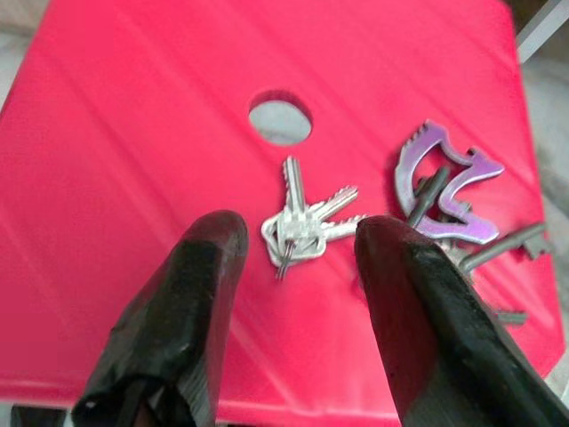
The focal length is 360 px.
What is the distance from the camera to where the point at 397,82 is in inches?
7.12

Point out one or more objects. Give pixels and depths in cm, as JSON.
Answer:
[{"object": "red stool", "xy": [134, 133], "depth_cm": 16.2}, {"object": "purple metal carabiner", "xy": [455, 180], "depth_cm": 15.8}]

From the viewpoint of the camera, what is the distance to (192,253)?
0.07 metres

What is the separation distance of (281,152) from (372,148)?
0.04 metres

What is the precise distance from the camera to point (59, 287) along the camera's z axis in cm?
14.0

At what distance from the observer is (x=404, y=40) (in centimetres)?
19.0

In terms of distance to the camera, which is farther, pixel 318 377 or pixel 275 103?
pixel 275 103

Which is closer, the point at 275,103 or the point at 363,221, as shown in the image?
the point at 363,221

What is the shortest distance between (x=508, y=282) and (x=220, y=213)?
130mm

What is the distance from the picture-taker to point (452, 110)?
177 millimetres

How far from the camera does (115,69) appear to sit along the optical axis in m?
0.17

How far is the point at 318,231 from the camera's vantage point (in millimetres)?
148

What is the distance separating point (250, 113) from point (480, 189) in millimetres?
115

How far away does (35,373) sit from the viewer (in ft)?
0.43

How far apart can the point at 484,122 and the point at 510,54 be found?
5.0 centimetres

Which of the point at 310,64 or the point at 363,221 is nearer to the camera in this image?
the point at 363,221

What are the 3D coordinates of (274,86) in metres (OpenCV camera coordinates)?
(-0.004, -0.059, 0.175)

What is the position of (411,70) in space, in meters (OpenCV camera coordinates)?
(0.067, -0.070, 0.184)
